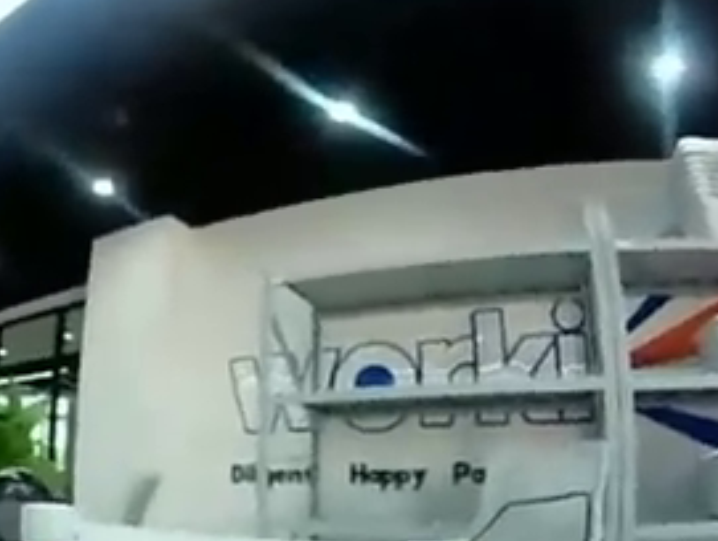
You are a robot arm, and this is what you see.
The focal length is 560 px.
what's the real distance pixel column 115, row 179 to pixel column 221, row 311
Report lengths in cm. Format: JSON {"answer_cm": 119}
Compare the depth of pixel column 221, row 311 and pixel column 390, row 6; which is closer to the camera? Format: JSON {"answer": "pixel column 390, row 6"}
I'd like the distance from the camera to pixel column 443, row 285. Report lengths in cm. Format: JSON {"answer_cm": 272}
